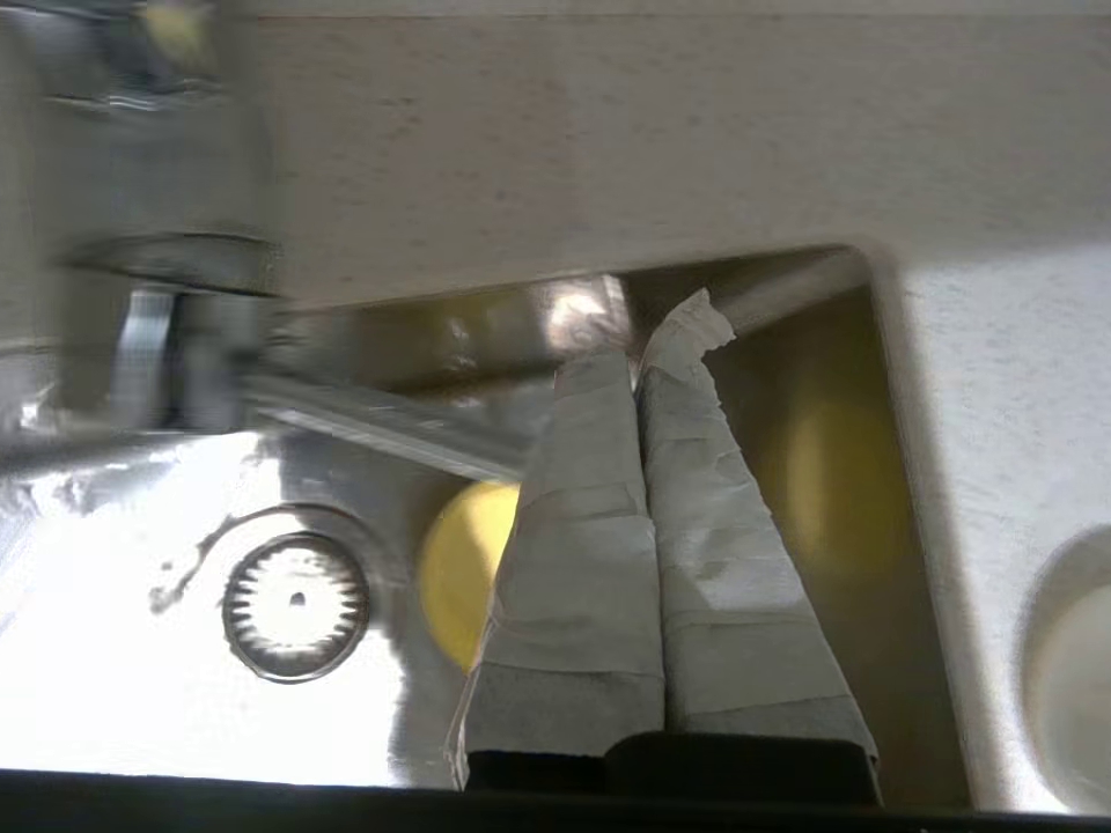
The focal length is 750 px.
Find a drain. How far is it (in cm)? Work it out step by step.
Pixel: (294, 605)
Edges: (242, 660), (349, 553)
Apparent size = sqrt((349 - 242)**2 + (660 - 553)**2) = 151 px
Physical size ~ 8.2 cm
Distance = focal length * physical size / apparent size = 750 * 8.2 / 151 = 40.7 cm
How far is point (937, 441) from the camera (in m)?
0.302
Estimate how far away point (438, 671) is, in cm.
44.6
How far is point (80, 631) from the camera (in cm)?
39.4
